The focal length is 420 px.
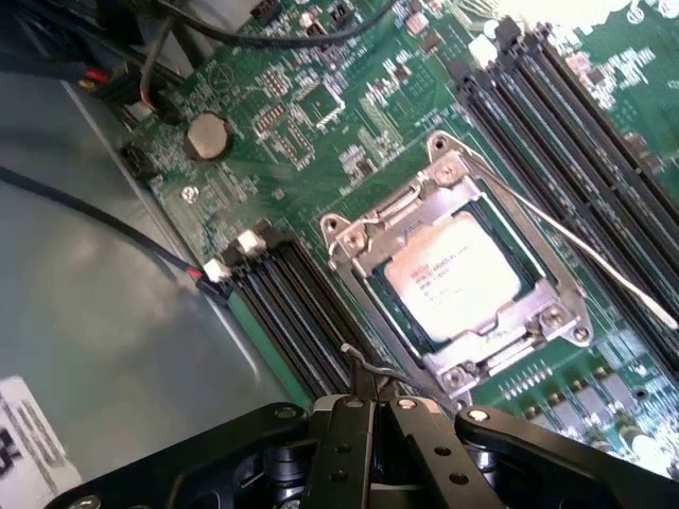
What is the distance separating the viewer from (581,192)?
156 millimetres

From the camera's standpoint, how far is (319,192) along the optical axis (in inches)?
7.17

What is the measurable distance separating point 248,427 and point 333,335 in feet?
0.288

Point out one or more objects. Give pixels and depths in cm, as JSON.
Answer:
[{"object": "thin retention lever", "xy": [632, 287], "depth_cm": 15.1}, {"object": "coin cell battery", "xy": [207, 134], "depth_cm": 18.6}, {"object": "cpu", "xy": [464, 278], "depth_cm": 16.3}]

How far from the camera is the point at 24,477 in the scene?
0.293ft

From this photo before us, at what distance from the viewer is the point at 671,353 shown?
153 millimetres

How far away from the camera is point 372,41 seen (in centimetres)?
17.2

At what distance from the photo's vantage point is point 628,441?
0.159 m

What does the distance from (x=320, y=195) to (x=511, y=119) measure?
8.2cm

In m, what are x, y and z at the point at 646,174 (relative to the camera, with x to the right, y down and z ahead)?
(0.113, -0.031, 0.151)

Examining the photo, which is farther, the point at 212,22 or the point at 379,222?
the point at 212,22

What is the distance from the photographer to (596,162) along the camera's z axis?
0.506ft

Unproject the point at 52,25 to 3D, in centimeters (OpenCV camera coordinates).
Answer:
(-14.1, -11.5, 20.3)

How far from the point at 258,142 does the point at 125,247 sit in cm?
7.1

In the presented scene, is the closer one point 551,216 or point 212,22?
point 551,216

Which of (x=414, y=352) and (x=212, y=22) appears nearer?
(x=414, y=352)

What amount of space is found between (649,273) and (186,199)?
19.5 centimetres

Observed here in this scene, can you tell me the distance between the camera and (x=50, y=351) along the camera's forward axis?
4.41 inches
